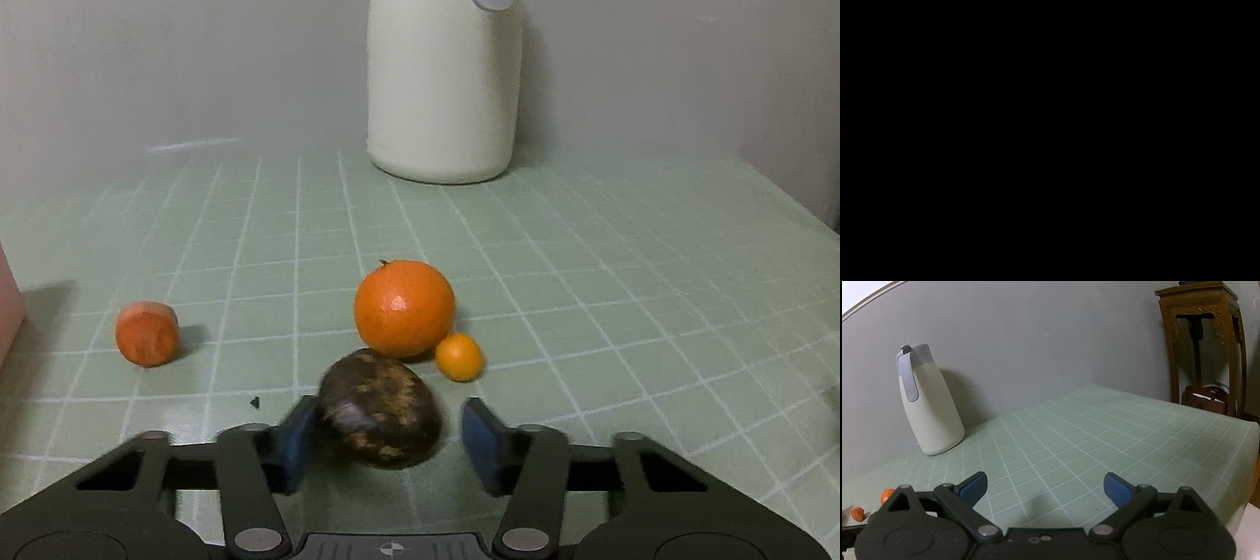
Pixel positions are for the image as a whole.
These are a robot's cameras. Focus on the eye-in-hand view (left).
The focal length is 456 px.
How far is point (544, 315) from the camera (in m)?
0.225
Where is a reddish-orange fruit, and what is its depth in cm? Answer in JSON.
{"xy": [146, 333], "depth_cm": 17.7}
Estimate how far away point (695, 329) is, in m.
0.214
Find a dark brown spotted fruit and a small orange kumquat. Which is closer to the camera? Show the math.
Dark brown spotted fruit: pixel (382, 410), depth: about 14.1 cm
Small orange kumquat: pixel (459, 357), depth: about 17.9 cm
Depths: 14.1 < 17.9
Closer to the camera: dark brown spotted fruit
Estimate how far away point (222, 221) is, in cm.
30.8
